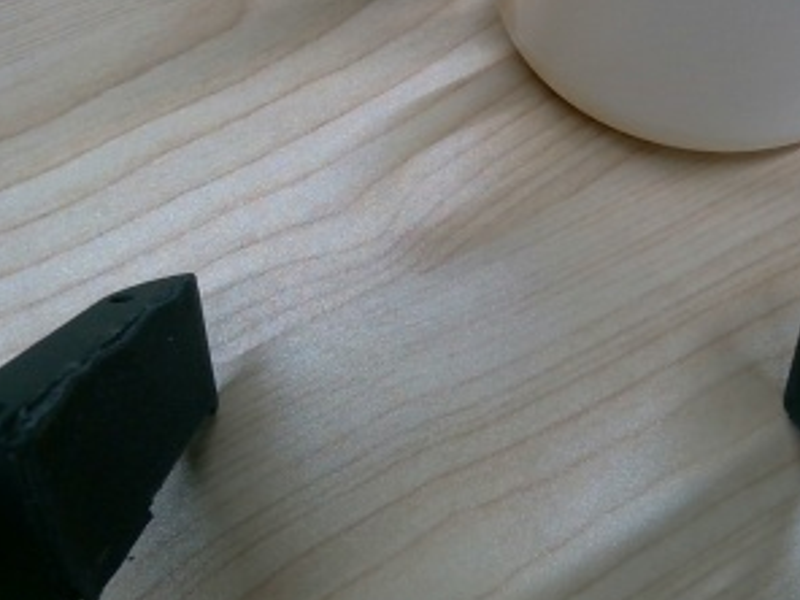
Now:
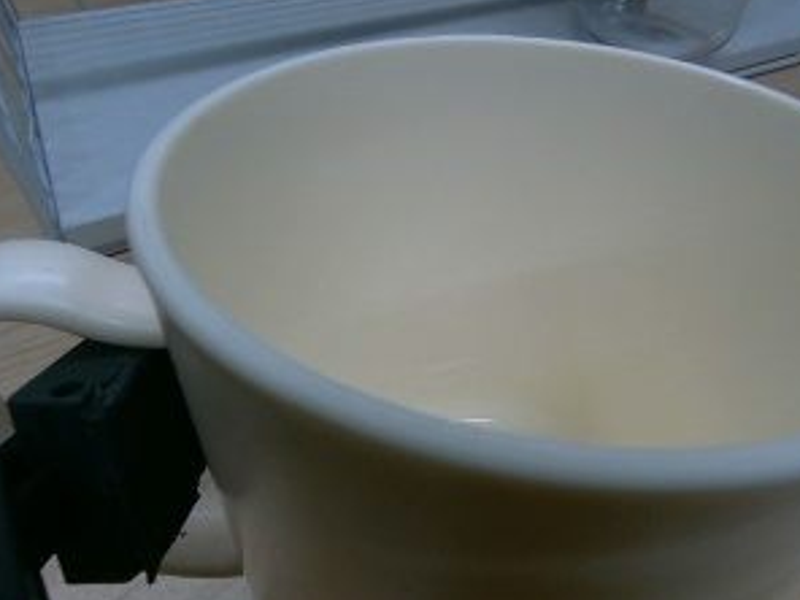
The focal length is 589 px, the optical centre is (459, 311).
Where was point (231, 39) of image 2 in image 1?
out of view
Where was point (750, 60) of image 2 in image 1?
out of view
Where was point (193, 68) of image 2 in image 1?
out of view
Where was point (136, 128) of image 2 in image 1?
out of view
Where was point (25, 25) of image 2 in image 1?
out of view
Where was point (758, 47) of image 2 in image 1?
out of view
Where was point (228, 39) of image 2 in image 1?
out of view
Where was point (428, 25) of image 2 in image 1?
out of view
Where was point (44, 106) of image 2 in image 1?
out of view
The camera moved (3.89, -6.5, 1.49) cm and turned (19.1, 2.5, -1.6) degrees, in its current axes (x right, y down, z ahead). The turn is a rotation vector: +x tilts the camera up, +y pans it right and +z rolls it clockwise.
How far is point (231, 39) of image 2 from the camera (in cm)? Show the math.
Same point in image 1: out of view, so can't triangulate
Estimated depth ≈ 24.6 cm
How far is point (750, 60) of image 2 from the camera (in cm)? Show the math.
Same point in image 1: out of view, so can't triangulate
Estimated depth ≈ 27.9 cm
